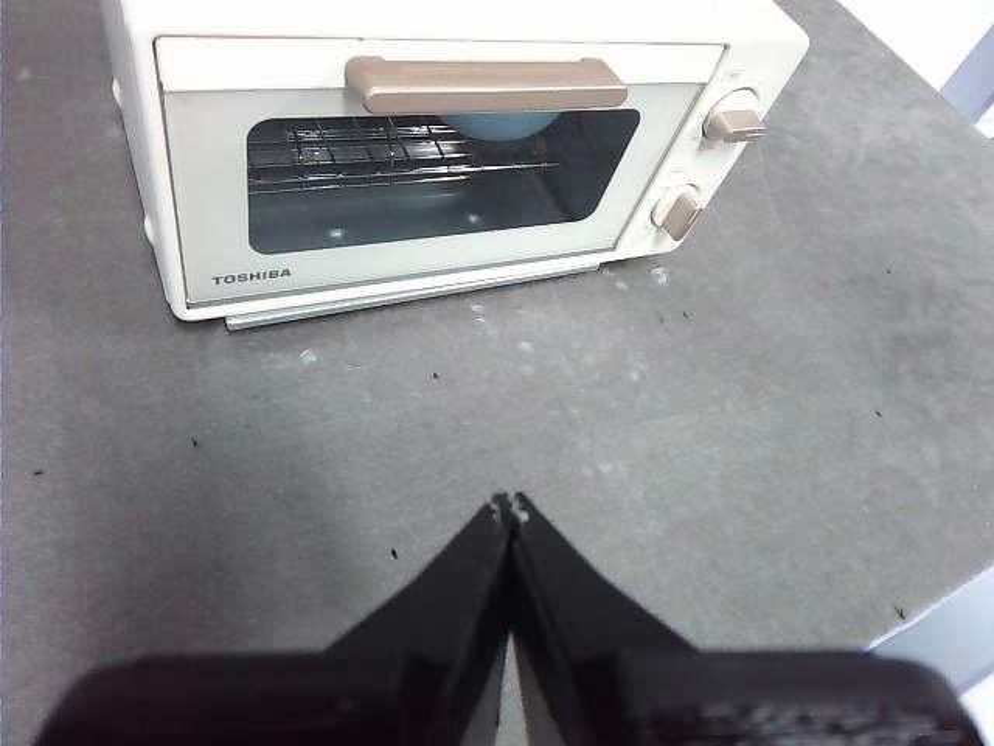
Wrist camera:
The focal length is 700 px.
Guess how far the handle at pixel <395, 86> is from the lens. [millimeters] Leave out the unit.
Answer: 296
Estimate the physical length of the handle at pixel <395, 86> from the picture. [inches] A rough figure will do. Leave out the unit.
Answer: 5
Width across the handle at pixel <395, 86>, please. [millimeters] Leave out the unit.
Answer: 23
